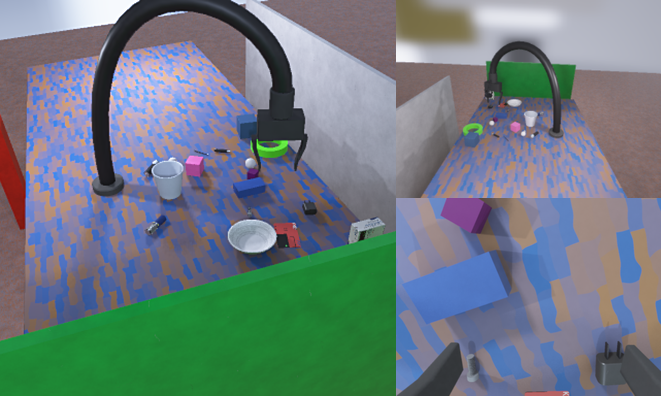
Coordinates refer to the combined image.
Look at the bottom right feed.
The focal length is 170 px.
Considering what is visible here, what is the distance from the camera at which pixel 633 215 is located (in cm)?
14.3

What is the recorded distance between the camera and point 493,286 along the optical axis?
14.3cm

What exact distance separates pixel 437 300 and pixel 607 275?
0.154 metres

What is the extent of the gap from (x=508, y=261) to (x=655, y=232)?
13.2 centimetres

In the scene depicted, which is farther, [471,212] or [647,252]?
[647,252]

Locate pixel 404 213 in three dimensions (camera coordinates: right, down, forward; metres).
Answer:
(-0.106, -0.071, 0.151)

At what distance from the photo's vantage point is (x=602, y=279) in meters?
0.162

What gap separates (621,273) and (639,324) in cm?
6.1

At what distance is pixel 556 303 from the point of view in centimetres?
17.1

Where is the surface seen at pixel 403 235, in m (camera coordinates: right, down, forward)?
(-0.110, -0.054, 0.157)

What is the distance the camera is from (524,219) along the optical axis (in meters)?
0.148

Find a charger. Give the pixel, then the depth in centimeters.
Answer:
[609,366], 17.0 centimeters

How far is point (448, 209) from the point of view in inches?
4.97

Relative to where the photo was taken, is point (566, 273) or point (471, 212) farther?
point (566, 273)

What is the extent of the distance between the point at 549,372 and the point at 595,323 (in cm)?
7.8

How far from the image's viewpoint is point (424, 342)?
19.2 centimetres

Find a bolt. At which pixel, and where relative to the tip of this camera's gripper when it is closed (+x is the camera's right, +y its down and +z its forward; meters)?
(472,369), offset (-0.068, 0.046, 0.098)

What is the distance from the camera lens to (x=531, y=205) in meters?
0.144

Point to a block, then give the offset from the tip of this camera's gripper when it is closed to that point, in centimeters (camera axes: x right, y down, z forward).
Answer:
(459, 287), offset (-6.4, -4.1, 5.2)

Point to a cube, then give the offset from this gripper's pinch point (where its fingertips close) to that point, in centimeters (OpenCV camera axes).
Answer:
[466, 213], offset (-5.2, -9.4, 3.5)
